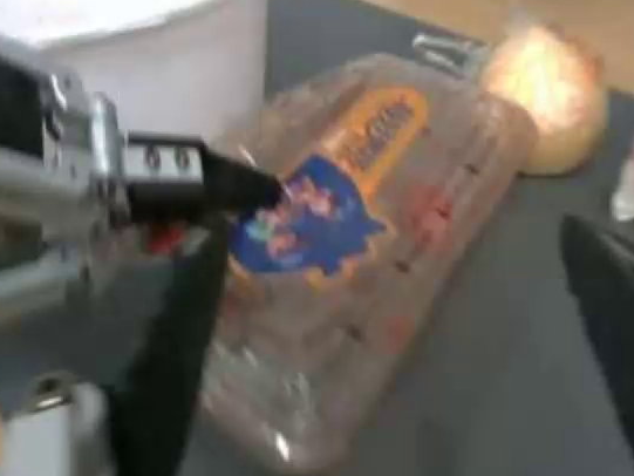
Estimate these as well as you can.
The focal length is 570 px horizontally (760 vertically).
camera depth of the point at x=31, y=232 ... 197 millimetres
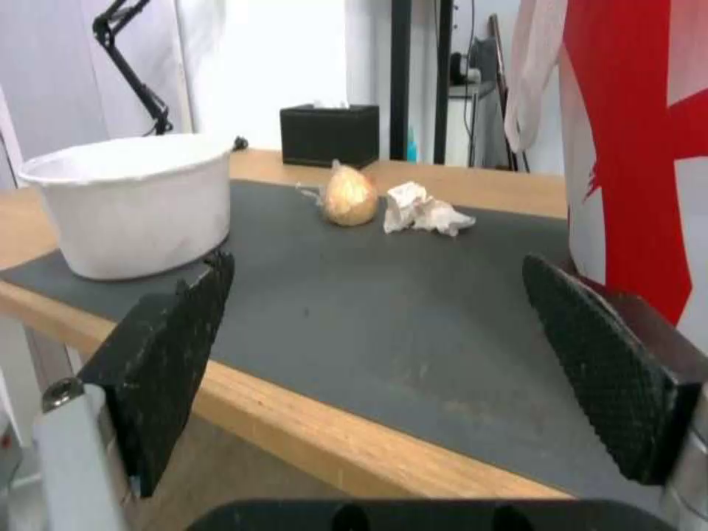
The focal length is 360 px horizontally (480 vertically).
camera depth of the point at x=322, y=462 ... 232 millimetres
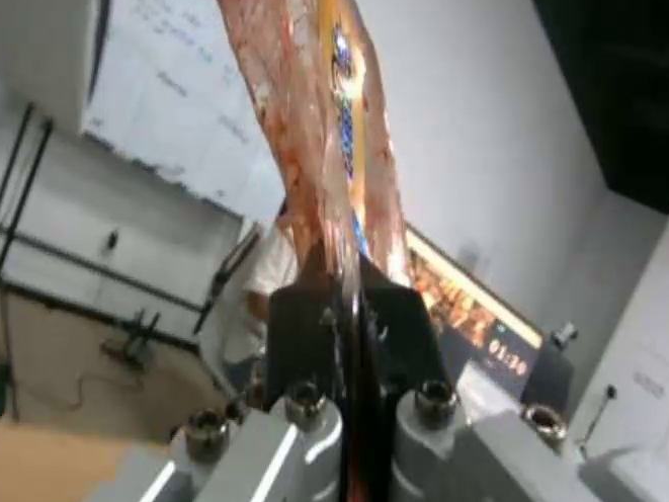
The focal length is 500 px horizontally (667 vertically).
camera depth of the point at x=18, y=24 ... 1343 millimetres
